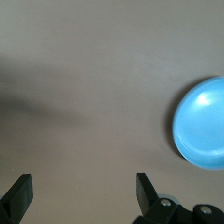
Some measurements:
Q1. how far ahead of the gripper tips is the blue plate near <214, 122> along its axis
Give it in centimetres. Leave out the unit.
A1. 23.7

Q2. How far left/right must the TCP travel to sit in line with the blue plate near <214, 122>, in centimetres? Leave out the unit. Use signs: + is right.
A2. 26.6

